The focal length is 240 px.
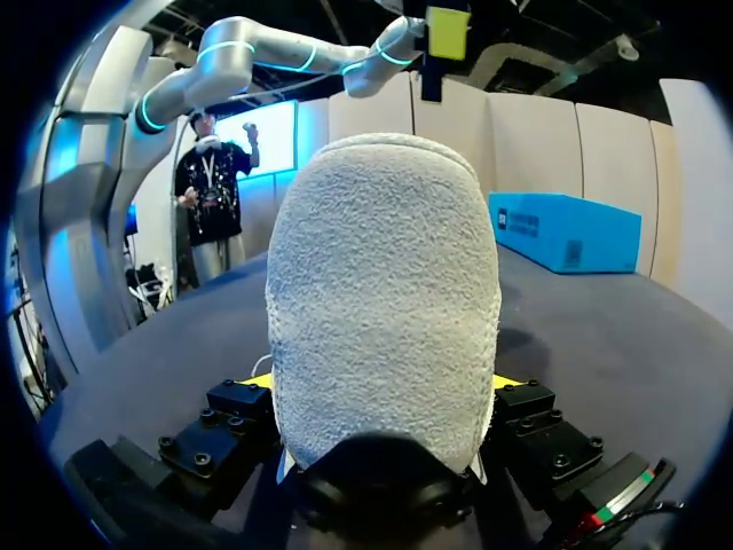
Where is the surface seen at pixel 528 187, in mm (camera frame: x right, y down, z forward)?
(1170, -758, 1566)

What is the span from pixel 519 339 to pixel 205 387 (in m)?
0.260

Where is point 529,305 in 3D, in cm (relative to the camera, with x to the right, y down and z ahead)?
(17.4, 2.7, 24.6)

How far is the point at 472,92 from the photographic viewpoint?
1397mm

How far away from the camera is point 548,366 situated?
14.6 cm

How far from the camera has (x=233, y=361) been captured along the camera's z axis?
0.164m

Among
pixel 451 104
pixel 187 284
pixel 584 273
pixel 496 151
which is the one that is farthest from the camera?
pixel 187 284

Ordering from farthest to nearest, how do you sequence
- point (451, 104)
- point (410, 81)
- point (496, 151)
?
point (496, 151), point (451, 104), point (410, 81)

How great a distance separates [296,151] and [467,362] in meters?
2.088

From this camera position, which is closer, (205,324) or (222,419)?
(222,419)

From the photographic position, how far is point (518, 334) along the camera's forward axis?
19.3 centimetres

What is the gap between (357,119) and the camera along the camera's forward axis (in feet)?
5.123

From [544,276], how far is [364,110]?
179.7 centimetres

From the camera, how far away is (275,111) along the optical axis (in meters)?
1.508

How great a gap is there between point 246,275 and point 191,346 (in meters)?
0.240

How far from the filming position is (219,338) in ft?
0.640

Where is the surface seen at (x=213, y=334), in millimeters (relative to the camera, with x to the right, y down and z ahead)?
(-176, 54, 203)

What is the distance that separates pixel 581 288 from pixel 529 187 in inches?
67.95

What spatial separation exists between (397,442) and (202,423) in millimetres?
67

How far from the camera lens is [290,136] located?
1611 mm

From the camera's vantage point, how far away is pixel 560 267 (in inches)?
13.57

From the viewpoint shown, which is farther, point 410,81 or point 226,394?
point 410,81

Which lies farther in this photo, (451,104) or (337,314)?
(451,104)
